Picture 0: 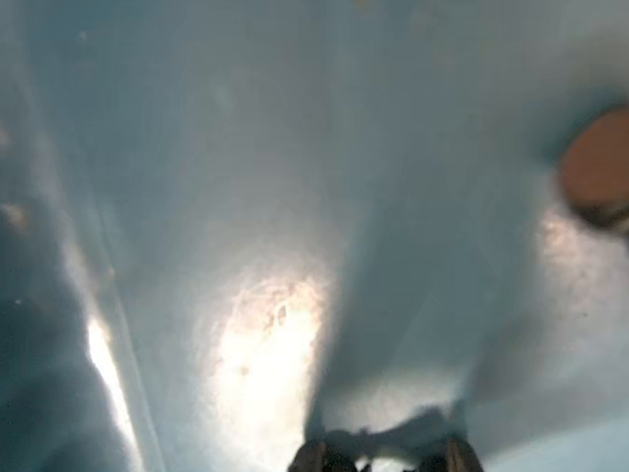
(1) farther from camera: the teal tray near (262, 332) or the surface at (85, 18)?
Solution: The teal tray near (262, 332)
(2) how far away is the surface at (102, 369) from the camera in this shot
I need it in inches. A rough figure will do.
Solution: 4 inches
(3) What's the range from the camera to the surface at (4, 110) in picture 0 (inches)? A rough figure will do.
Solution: 3 inches
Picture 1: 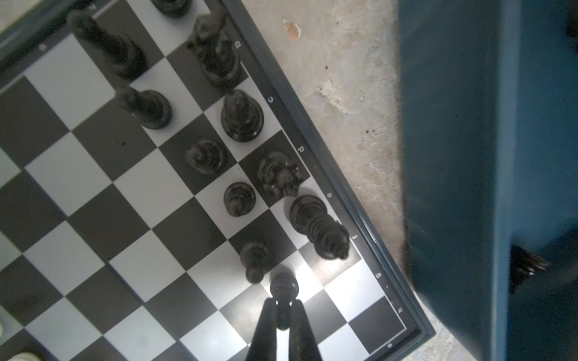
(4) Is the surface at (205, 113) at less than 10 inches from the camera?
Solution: Yes
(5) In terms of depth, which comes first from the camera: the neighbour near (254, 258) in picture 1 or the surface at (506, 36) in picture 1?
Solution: The surface at (506, 36) in picture 1
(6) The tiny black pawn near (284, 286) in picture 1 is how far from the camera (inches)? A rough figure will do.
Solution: 4 inches
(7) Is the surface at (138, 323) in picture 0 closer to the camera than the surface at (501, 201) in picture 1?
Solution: No
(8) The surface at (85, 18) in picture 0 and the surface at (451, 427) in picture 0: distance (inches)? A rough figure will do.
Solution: 3 inches
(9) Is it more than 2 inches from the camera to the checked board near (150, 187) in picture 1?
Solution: Yes
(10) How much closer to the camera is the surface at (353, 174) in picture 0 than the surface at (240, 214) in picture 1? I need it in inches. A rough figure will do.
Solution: 1 inch
